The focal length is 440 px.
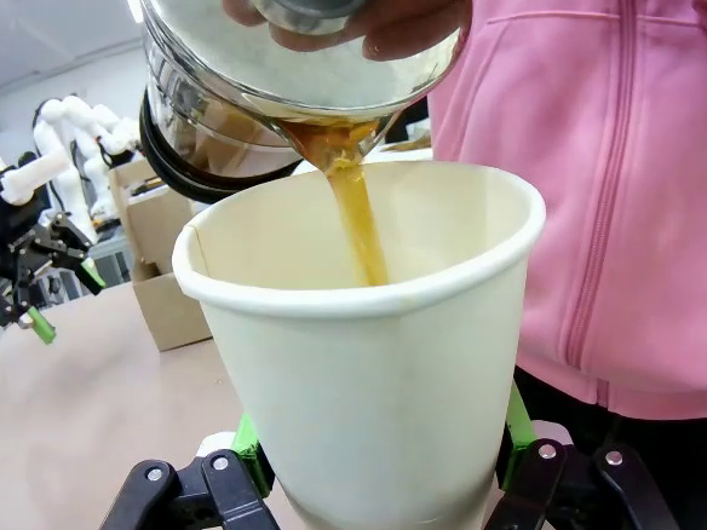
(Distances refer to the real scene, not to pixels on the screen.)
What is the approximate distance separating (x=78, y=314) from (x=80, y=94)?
239.79 inches

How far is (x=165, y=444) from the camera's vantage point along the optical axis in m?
0.34

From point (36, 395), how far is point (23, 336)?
0.854ft

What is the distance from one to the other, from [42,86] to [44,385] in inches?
258.87

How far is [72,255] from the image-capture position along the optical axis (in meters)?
0.42

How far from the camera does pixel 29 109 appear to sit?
15.892 feet

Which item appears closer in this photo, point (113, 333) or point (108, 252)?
point (113, 333)

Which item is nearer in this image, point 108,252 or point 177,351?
point 177,351

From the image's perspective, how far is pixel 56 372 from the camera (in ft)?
1.58

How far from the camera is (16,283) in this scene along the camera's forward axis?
1.127 feet

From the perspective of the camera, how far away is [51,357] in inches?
20.74

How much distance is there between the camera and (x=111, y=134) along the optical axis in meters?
1.93

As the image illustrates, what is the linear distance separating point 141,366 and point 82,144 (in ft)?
8.03

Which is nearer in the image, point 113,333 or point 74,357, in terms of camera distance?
point 74,357

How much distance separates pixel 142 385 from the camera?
433mm

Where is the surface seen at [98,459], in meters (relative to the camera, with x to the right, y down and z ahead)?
(-0.231, 0.173, 0.324)

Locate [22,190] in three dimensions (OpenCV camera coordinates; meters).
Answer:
(-0.300, -0.070, 0.316)

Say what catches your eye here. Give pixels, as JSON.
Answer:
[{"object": "cup", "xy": [369, 367]}, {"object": "drink", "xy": [360, 219]}]
